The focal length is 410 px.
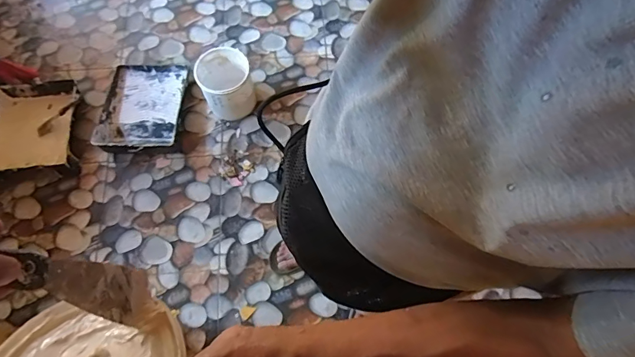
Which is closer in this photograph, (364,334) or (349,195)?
(364,334)

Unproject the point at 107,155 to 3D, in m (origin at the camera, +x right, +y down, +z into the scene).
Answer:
(-0.757, -0.082, 1.475)

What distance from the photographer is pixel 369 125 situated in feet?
1.044

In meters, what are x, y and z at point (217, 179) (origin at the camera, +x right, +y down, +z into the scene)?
(-0.353, 0.003, 1.441)

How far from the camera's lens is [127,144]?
1.500 m

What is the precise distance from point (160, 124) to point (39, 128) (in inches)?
16.85

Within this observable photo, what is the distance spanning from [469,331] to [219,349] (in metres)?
0.185

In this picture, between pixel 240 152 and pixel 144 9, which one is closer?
pixel 240 152

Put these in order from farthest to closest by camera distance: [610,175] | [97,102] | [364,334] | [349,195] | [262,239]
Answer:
1. [97,102]
2. [262,239]
3. [349,195]
4. [364,334]
5. [610,175]

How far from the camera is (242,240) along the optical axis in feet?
4.476

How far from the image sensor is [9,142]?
4.734 feet

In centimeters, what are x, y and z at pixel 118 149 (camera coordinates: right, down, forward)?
(-71.8, -10.4, 147.8)

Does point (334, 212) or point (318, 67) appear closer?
point (334, 212)

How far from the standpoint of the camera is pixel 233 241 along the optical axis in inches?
53.66

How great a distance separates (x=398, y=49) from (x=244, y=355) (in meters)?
0.243

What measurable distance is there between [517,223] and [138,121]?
151.1 cm

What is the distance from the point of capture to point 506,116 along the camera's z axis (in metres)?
0.244

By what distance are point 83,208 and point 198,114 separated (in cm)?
51.9

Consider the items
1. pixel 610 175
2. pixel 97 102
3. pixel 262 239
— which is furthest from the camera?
pixel 97 102

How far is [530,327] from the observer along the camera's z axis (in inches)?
11.65

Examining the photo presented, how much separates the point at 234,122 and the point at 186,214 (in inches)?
15.00

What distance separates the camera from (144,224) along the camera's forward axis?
1397mm

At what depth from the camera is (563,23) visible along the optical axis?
0.634 ft
